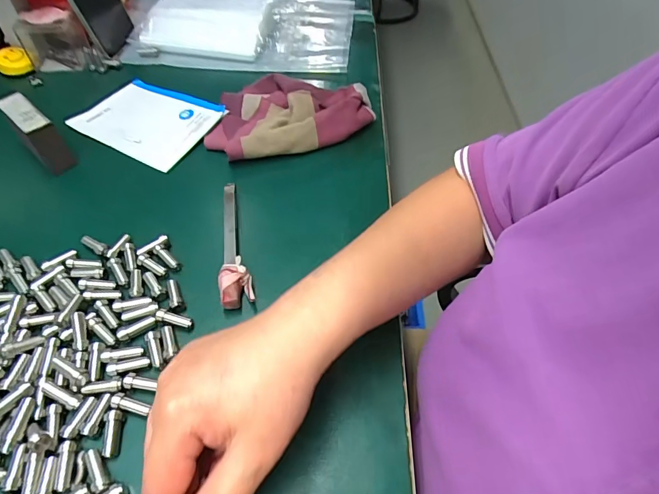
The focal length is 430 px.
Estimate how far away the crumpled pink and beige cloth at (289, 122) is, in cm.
46.3
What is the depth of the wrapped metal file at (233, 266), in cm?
36.4
